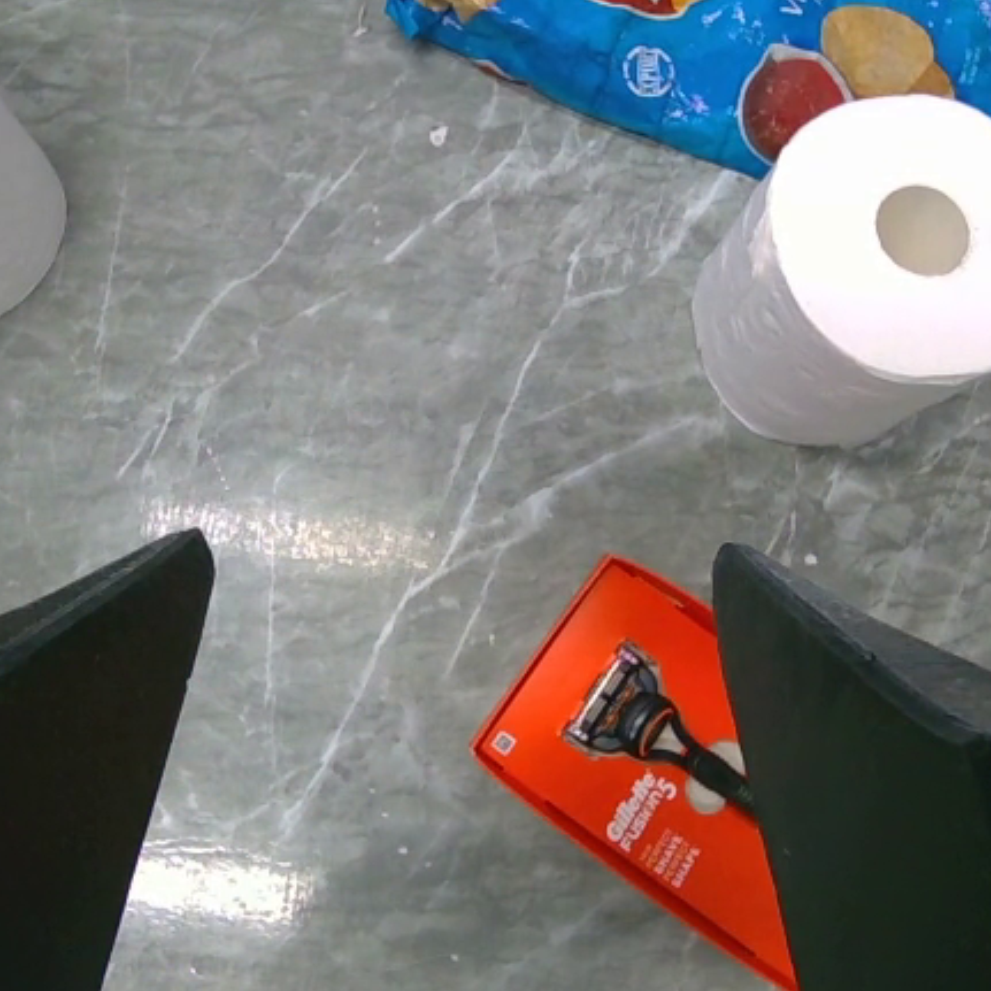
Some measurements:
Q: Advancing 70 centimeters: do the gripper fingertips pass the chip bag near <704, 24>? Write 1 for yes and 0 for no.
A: 1
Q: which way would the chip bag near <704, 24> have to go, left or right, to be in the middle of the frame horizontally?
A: left
